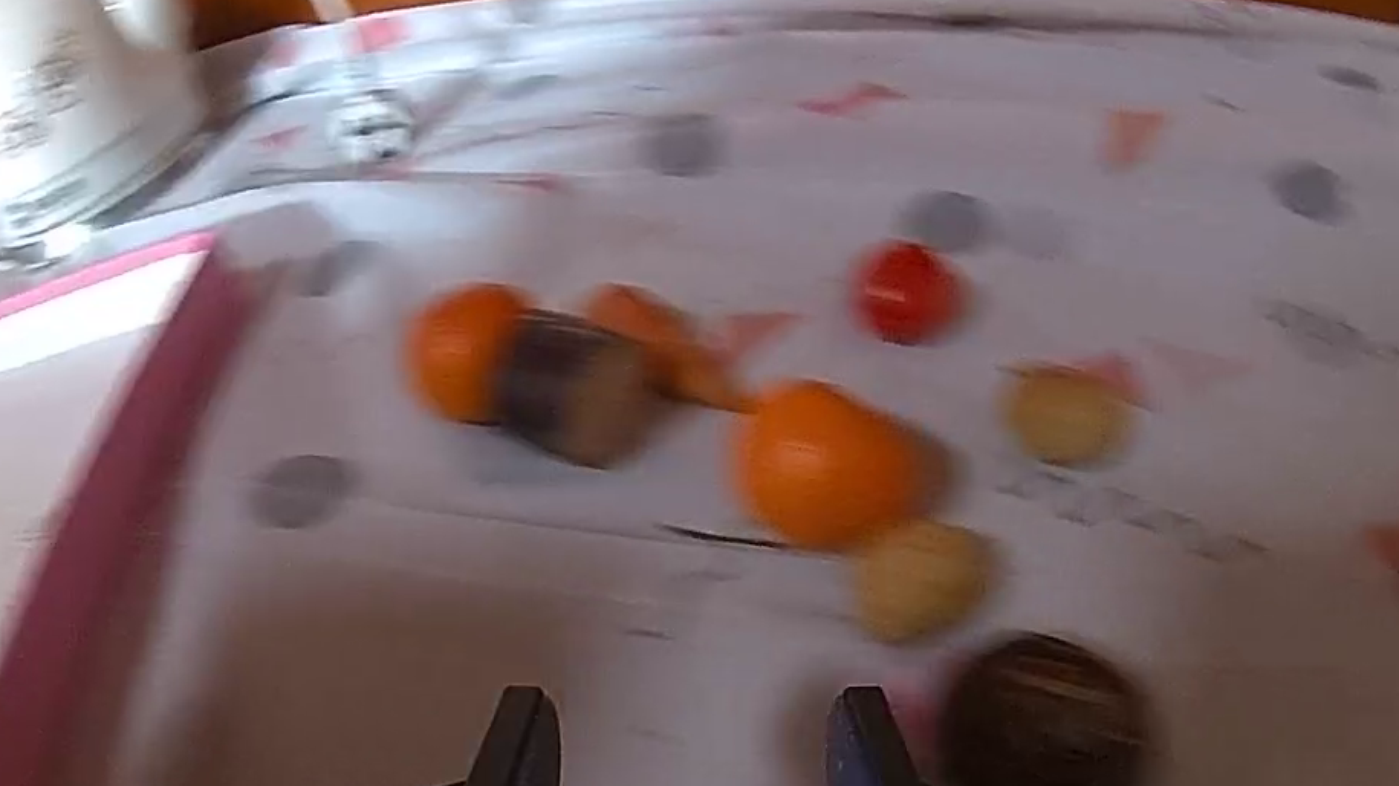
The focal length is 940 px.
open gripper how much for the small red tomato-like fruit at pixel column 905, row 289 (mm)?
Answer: 30 mm.
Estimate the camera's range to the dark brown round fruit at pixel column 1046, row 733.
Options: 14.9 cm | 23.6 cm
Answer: 14.9 cm
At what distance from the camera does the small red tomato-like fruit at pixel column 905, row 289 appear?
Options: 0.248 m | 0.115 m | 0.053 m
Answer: 0.248 m
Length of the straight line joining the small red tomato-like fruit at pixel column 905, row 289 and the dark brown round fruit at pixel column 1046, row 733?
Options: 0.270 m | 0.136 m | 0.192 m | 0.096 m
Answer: 0.136 m
